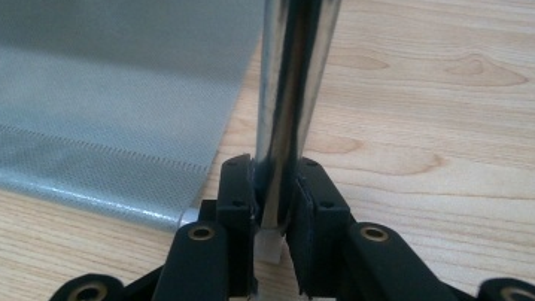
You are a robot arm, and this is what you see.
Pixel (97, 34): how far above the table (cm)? 0.0 cm.
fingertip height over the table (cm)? 1.6 cm.
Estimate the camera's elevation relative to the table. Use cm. 11.3 cm.
